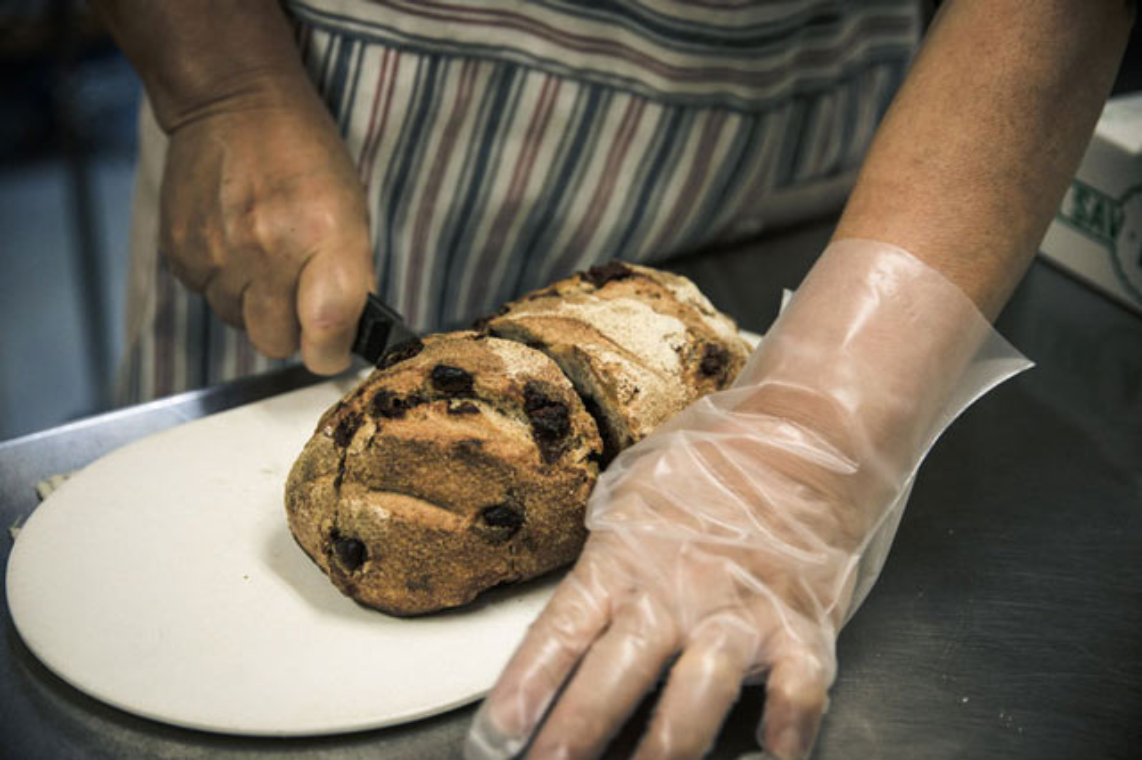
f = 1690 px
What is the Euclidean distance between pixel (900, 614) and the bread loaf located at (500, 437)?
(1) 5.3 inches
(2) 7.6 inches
(2) 7.6 inches
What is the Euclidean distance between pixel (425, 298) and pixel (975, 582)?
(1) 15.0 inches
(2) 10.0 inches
(1) 15.0 inches
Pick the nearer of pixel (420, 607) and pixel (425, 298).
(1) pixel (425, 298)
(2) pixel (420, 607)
(2) pixel (420, 607)
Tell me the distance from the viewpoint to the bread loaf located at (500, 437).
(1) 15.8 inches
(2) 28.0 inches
(2) 28.0 inches
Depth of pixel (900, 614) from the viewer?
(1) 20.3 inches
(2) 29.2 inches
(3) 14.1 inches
(2) 29.2 inches
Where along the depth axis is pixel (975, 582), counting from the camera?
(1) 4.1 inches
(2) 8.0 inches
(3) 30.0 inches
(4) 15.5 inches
(3) 30.0 inches
